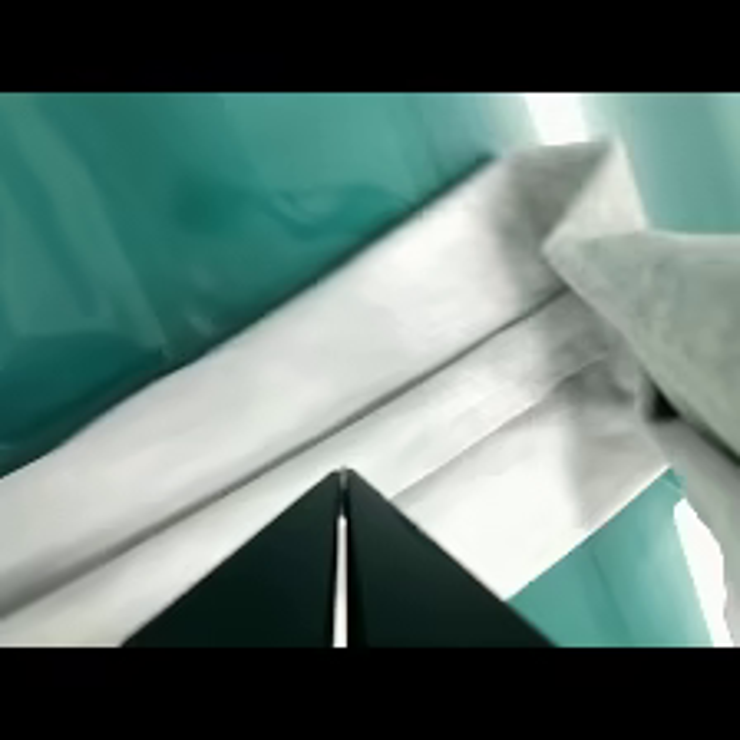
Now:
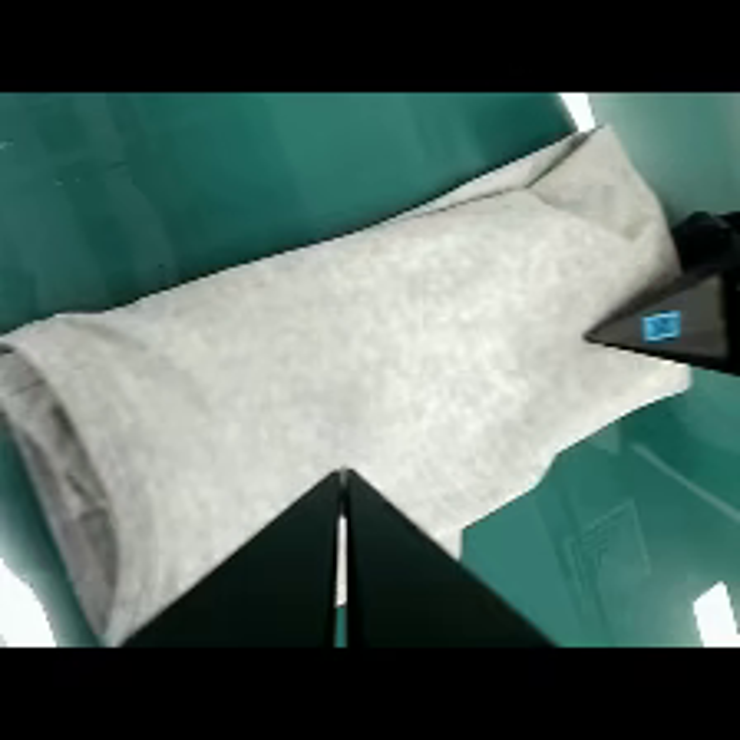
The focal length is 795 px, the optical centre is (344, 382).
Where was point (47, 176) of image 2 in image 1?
out of view
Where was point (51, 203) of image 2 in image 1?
out of view
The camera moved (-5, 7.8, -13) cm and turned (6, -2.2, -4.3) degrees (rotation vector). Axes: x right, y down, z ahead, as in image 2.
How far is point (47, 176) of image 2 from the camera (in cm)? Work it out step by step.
In image 1: out of view, so can't triangulate
Estimated depth ≈ 29.7 cm
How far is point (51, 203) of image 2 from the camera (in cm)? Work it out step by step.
In image 1: out of view, so can't triangulate
Estimated depth ≈ 29.8 cm
